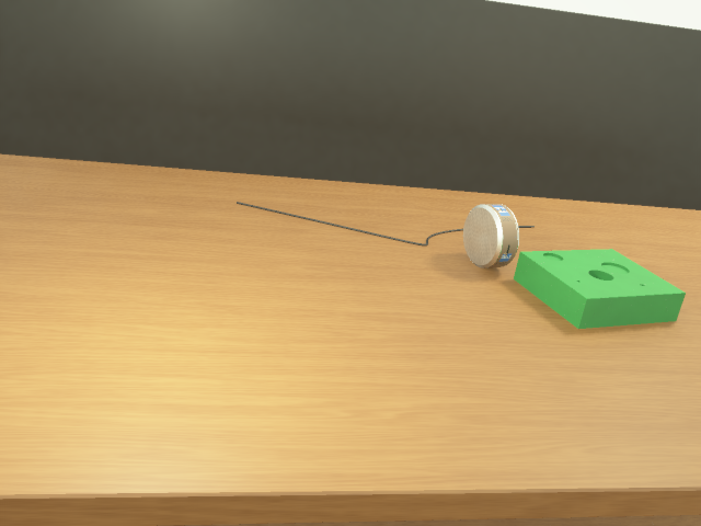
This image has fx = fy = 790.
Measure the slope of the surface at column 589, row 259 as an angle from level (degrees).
~0°.
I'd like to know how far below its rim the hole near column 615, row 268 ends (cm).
~0.4 centimeters.
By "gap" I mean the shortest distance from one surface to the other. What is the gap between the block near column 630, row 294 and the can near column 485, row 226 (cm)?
~0.5 centimeters.
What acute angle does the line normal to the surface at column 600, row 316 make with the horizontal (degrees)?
~0°.
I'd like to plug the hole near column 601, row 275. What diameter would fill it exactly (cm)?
~3.1 centimeters.
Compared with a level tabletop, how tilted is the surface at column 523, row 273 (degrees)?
~90°.
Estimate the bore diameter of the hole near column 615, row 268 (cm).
~3.6 centimeters.
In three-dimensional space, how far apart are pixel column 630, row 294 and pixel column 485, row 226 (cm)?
~20.1 centimeters.
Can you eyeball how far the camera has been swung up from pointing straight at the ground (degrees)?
~67°.
